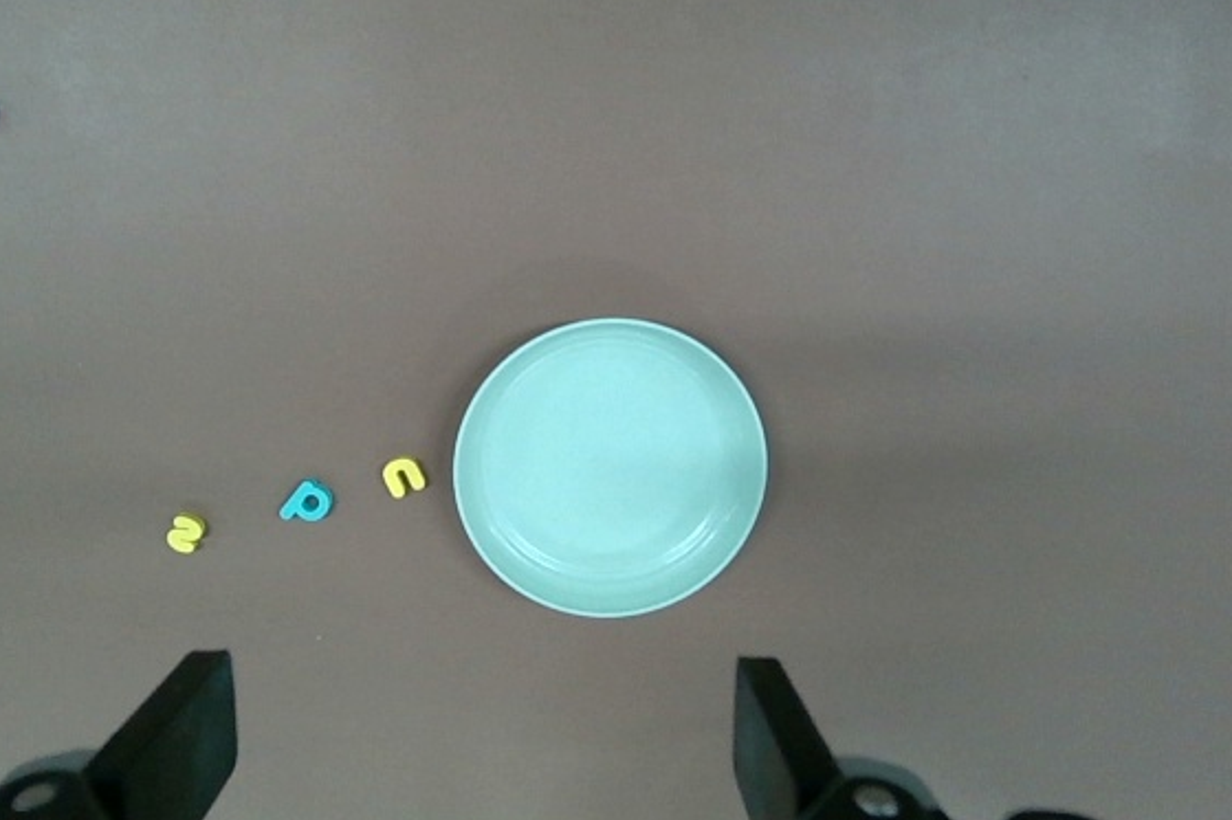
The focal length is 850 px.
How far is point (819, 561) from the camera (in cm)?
57.8
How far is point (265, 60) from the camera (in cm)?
50.2
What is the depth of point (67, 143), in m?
0.510
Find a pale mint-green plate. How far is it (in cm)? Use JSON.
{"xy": [610, 449], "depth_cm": 55.6}
